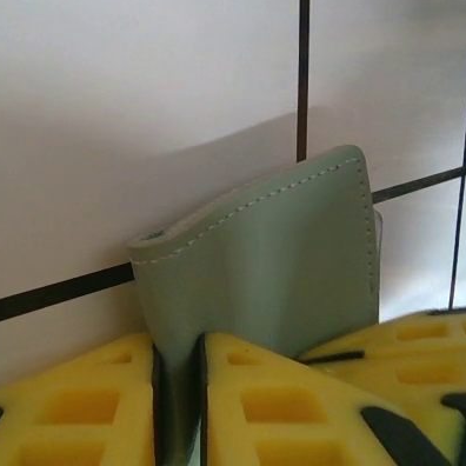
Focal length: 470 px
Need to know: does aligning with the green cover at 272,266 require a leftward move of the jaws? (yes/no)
no

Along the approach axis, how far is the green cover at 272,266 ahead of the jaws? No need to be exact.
1 cm

